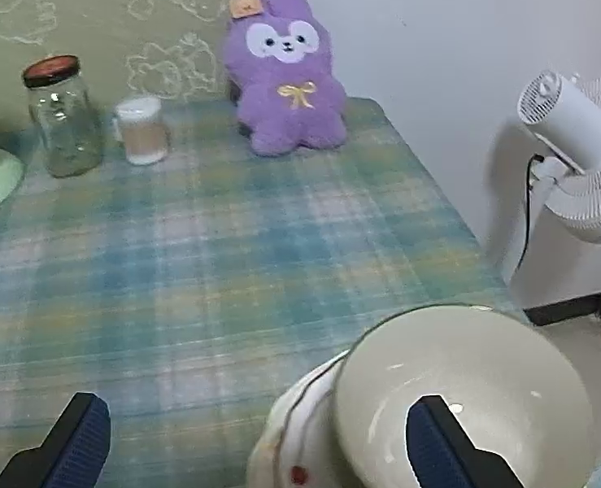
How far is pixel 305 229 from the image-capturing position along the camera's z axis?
1.612ft

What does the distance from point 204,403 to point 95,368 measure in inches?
3.75

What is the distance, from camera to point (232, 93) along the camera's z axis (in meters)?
0.696

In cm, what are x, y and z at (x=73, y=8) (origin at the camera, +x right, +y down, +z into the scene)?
(-29.0, -31.5, 55.9)

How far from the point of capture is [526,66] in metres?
0.760

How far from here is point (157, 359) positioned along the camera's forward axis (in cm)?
37.1

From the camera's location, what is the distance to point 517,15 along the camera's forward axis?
0.696m

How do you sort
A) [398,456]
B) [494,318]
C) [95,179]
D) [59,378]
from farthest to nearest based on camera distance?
1. [95,179]
2. [59,378]
3. [494,318]
4. [398,456]

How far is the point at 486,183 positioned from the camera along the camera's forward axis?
2.981ft

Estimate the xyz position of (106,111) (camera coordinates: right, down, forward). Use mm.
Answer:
(-275, -193, 665)

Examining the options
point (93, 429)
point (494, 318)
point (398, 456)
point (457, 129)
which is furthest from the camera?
point (457, 129)

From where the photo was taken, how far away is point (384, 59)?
27.98 inches

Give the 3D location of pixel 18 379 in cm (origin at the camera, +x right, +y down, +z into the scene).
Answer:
(-22.6, 10.8, 34.7)

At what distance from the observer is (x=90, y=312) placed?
405 mm

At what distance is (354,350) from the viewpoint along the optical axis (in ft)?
0.748

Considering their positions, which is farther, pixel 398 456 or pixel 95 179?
pixel 95 179

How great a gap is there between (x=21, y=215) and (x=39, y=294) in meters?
0.144

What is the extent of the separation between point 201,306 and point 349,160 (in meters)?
0.273

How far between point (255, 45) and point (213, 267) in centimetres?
28.9

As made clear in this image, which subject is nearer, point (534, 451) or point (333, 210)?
point (534, 451)

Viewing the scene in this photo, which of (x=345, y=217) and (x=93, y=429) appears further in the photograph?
(x=345, y=217)

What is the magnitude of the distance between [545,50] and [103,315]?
2.594ft

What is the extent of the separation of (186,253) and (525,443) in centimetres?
34.3
